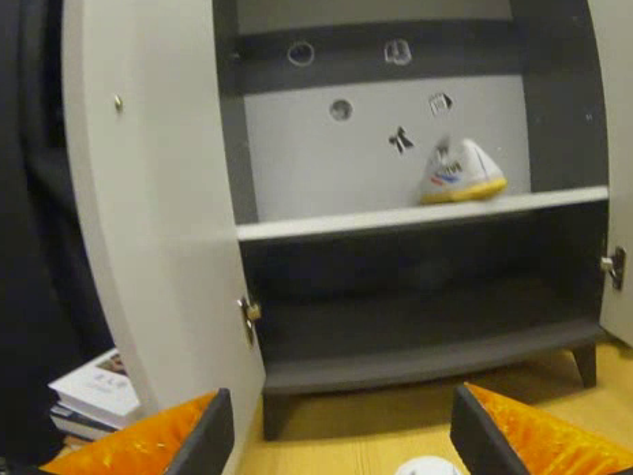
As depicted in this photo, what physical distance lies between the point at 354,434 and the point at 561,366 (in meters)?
0.348

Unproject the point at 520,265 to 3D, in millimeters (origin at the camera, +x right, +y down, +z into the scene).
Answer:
(369, 63, 728)

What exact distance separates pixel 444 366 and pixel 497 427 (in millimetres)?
403

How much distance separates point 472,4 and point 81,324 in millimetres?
1213

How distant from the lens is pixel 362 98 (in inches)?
27.57

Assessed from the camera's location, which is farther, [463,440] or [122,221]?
[122,221]

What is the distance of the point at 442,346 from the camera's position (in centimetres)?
53.2

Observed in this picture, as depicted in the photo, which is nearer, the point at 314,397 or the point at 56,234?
the point at 314,397

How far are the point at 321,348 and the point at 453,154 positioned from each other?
1.110 ft

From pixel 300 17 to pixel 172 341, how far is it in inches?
25.43

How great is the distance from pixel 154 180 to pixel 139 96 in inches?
2.62

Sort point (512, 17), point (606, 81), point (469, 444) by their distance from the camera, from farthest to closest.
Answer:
1. point (512, 17)
2. point (606, 81)
3. point (469, 444)

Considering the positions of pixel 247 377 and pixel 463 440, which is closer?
pixel 463 440

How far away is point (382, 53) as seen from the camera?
2.219 feet

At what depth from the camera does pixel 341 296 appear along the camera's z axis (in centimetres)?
74.5

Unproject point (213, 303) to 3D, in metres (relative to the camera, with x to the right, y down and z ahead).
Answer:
(-0.093, 0.068, 0.381)

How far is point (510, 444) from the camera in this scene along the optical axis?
4.02 inches

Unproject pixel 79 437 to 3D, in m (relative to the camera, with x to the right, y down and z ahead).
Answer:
(-0.366, 0.351, 0.529)

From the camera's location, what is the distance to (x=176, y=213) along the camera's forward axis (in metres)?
0.320

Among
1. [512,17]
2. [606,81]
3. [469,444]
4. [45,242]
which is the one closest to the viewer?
[469,444]

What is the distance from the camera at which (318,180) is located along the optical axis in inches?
29.22

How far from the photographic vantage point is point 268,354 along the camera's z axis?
0.585 meters

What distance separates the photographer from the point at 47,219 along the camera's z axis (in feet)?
2.978
